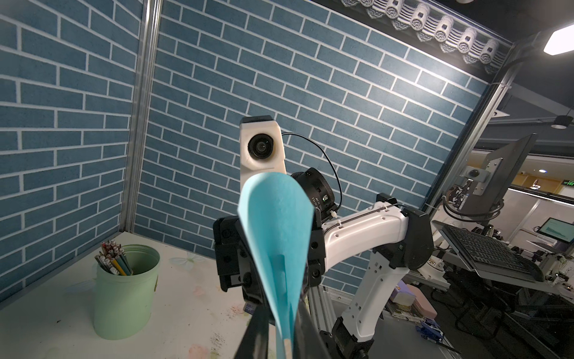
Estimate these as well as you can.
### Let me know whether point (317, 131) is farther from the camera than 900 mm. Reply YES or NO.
NO

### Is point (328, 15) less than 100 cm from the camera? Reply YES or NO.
YES

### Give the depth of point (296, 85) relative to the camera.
roughly 61.0 cm

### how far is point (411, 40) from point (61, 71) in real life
roughly 85.4 cm

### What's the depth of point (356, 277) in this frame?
roughly 79.1 cm

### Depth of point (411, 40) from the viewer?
roughly 57.0 cm

